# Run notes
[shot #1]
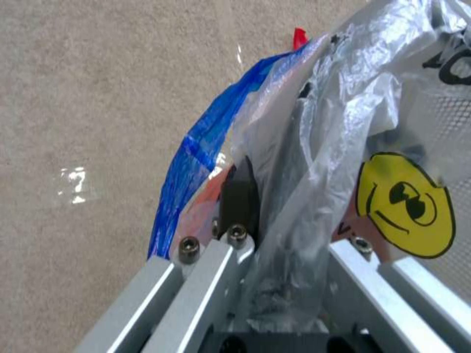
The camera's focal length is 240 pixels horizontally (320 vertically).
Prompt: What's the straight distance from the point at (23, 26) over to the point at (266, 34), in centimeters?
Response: Roughly 45.8 centimetres in a straight line.

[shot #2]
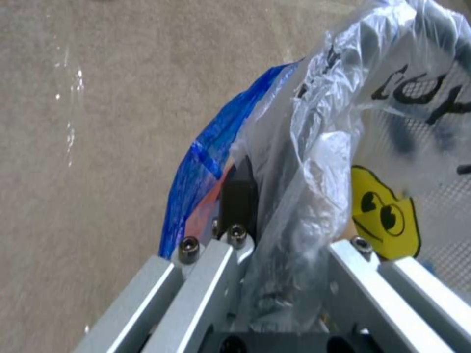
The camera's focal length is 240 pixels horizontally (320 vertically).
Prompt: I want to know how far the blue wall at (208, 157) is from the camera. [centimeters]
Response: Looks like 16.5 centimetres.

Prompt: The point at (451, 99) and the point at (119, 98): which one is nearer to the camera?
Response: The point at (451, 99), I think.

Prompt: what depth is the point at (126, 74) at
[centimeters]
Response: The camera is 46.5 centimetres from the point at (126, 74).

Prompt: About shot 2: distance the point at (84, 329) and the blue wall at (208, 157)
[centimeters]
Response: Close to 30.7 centimetres.

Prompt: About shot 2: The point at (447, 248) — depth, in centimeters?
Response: Roughly 17.2 centimetres from the viewpoint.

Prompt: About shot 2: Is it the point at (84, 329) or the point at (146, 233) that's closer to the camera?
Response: It's the point at (84, 329).

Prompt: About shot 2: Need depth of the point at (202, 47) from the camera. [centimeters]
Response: The camera is 56.8 centimetres from the point at (202, 47).

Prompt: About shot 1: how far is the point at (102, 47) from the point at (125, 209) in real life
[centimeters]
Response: Just about 22.2 centimetres.

